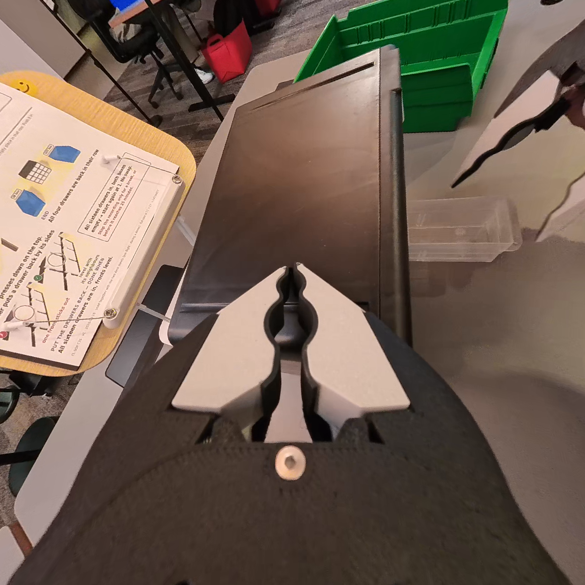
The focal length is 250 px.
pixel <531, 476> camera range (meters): 0.228
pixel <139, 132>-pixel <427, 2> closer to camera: pixel <139, 132>
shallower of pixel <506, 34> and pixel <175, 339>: pixel <175, 339>
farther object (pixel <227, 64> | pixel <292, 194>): pixel <227, 64>
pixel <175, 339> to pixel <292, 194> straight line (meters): 0.133
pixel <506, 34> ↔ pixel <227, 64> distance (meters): 2.593
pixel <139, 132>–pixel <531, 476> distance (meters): 0.599
